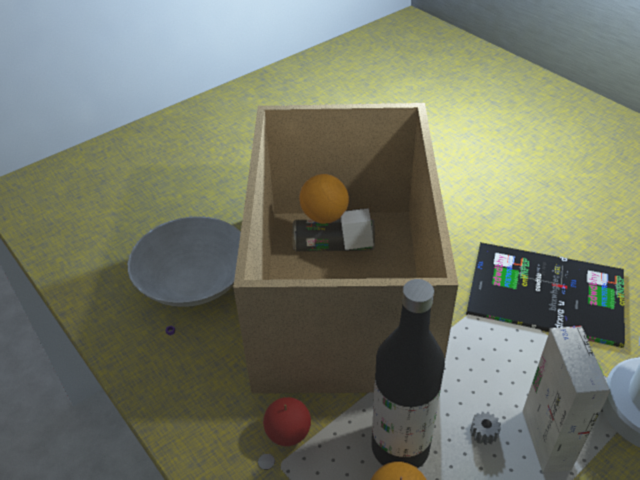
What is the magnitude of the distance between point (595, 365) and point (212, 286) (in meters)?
0.585

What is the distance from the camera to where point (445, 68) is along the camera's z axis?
155.2 cm

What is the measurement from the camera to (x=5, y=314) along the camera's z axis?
2.024 meters

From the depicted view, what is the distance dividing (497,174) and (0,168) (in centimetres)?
94.6

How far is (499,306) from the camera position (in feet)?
3.378

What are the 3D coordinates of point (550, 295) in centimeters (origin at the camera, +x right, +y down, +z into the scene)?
(35.5, 8.6, 104.3)

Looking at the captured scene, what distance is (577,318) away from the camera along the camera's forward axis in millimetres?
1009

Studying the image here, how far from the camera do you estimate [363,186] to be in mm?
1155

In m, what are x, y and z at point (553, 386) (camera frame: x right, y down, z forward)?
(0.271, 0.170, 0.787)

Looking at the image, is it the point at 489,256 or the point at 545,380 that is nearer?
the point at 545,380

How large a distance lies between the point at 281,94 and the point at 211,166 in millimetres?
282

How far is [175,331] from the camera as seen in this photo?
1.022m

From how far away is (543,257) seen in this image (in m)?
1.101

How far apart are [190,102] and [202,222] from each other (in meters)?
0.448

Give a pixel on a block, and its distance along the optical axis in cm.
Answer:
(357, 229), 103.7 cm

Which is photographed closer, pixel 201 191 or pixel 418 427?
pixel 418 427

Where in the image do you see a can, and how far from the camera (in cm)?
(322, 236), 109.3 cm

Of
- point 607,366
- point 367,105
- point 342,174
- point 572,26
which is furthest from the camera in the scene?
point 572,26

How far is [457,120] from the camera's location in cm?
140.2
